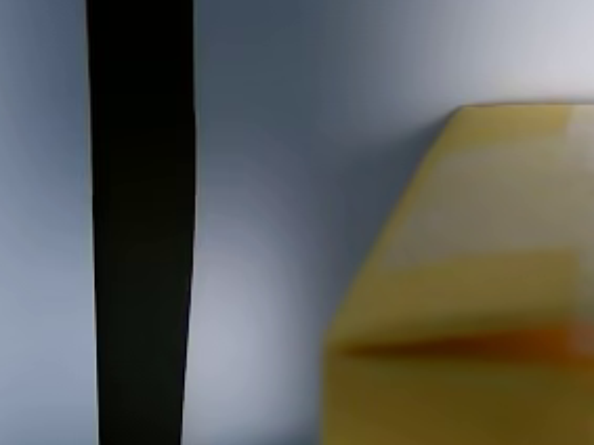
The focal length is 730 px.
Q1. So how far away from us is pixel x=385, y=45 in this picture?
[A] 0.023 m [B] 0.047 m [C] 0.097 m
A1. C

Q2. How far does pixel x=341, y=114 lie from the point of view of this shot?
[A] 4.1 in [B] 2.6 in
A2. A

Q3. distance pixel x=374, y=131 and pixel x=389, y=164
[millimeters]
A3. 6 mm

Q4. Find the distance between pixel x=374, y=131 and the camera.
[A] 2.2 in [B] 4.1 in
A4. B

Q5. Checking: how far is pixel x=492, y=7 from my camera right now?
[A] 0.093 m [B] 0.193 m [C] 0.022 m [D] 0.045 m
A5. A

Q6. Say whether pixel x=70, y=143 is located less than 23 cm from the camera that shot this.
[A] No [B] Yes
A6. B

